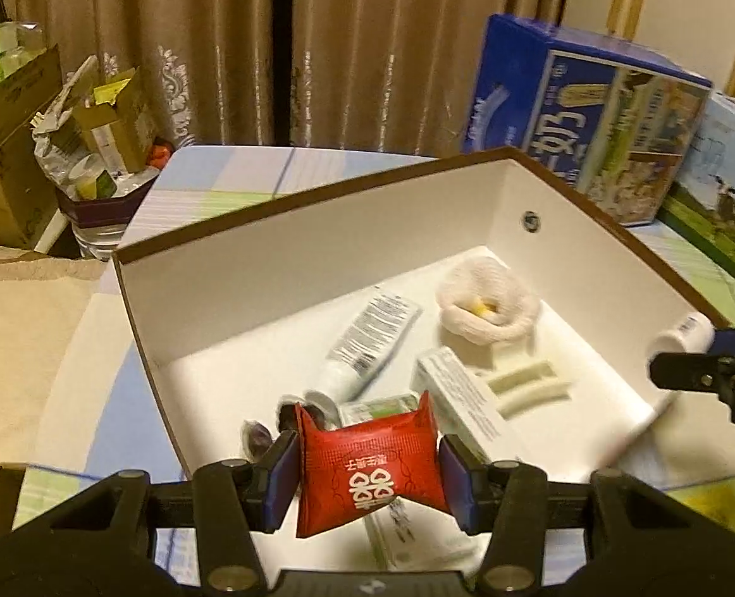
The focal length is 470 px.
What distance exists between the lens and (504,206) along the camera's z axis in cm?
43.3

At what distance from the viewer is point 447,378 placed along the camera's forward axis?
30.9cm

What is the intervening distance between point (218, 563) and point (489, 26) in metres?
0.465

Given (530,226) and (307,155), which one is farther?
(307,155)

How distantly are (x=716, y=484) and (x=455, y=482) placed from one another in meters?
0.344

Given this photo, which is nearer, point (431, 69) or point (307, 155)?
point (307, 155)

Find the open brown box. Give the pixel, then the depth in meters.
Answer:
[319, 281], 0.376 meters

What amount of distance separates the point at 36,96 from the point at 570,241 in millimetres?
1155

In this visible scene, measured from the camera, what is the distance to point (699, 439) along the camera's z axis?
328 mm

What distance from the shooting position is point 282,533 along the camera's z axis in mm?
259

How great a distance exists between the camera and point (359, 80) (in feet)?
4.461

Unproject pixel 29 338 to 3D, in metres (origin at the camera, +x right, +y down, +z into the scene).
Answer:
(-0.590, 0.060, 0.667)

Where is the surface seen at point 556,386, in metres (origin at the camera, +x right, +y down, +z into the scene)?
(0.143, 0.065, 0.332)

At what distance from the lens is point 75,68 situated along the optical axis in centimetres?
125.8

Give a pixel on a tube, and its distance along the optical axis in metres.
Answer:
[367,339], 0.359 metres

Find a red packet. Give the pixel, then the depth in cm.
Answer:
[371, 470], 13.7 cm

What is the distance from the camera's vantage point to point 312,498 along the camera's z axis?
13.4 centimetres

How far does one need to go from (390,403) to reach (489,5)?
4.198 ft

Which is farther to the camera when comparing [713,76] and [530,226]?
[713,76]

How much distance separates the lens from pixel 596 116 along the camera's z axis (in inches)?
15.53
